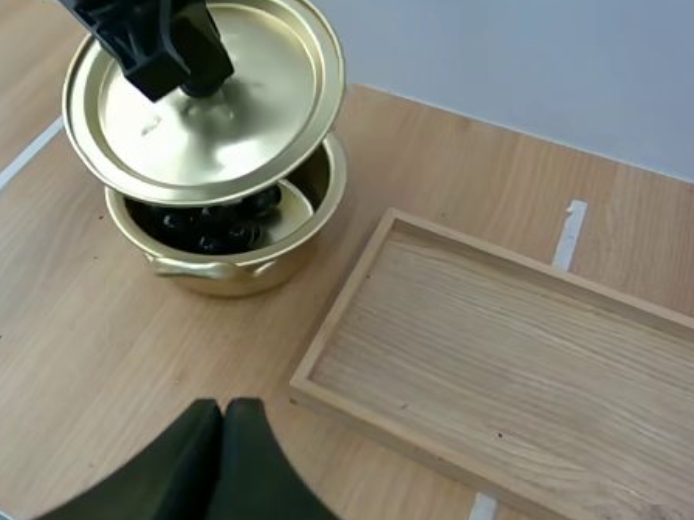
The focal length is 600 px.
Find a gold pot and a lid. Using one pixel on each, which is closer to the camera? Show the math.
Gold pot: pixel (315, 186), depth ≈ 43.8 cm
Lid: pixel (182, 149), depth ≈ 35.3 cm
Compare the depths: 35.3 < 43.8
Answer: lid
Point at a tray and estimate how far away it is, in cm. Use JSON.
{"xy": [601, 410], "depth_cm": 37.1}
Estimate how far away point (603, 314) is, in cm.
40.8
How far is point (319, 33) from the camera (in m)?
0.36
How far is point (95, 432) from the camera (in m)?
0.38
